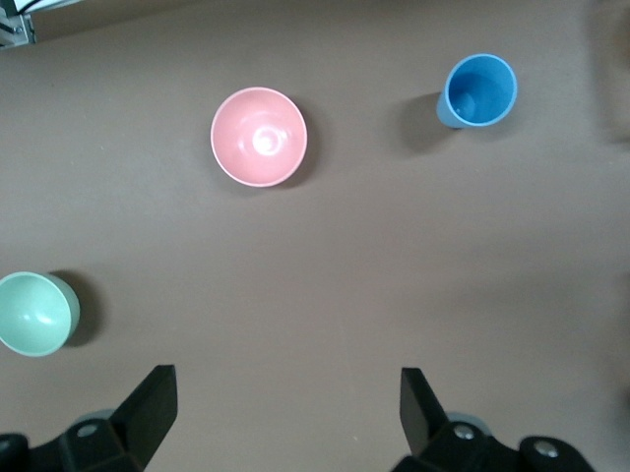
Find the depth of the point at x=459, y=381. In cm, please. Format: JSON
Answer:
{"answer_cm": 60.9}
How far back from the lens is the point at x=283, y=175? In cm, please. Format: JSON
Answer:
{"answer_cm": 55.0}
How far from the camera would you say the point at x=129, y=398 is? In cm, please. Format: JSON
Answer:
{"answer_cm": 12.2}
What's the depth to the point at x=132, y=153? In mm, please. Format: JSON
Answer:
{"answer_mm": 601}
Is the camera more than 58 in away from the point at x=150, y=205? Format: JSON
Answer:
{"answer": false}
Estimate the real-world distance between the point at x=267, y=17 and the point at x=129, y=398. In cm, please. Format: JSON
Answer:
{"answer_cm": 57.9}
